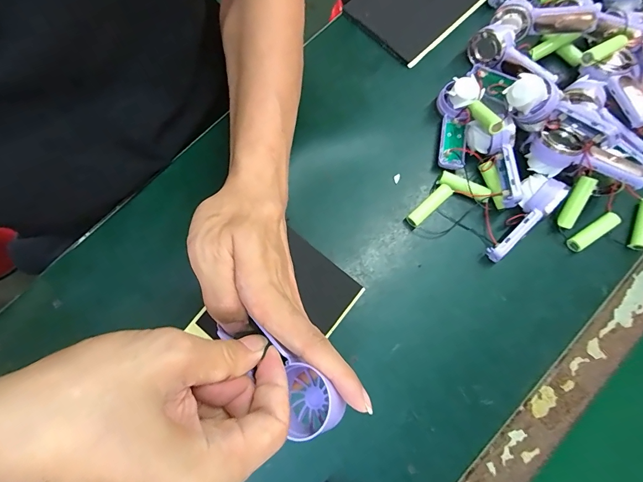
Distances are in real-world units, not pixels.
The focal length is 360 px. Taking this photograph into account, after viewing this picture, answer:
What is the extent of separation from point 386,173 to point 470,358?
0.632 feet

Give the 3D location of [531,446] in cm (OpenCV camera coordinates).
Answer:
(18.1, 17.8, 33.0)

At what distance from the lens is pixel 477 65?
0.404m

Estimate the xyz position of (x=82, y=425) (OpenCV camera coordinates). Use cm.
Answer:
(-9.0, 6.9, 13.1)

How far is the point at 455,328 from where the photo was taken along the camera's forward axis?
1.132ft

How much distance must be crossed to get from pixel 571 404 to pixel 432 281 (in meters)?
0.159

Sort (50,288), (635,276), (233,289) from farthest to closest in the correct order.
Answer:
(635,276) → (50,288) → (233,289)

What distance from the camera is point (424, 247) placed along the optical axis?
36.6 centimetres

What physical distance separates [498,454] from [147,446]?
1.011 feet

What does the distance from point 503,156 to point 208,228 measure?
29.1 centimetres

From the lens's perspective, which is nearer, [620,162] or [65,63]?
[65,63]

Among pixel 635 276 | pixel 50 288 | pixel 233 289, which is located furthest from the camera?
pixel 635 276

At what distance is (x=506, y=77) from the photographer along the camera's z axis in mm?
376

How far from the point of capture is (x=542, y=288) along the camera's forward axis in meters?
0.362

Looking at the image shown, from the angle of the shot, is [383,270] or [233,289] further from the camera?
[383,270]

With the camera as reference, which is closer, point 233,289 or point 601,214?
point 233,289

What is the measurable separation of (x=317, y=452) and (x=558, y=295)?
0.269 m

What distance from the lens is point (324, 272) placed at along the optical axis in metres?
0.352

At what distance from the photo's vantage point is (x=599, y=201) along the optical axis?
1.251ft

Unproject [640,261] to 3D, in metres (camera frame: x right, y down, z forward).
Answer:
(0.301, 0.019, 0.368)

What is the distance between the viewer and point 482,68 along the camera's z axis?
0.397 m

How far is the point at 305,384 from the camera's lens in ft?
0.751

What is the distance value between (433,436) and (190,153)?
0.344m
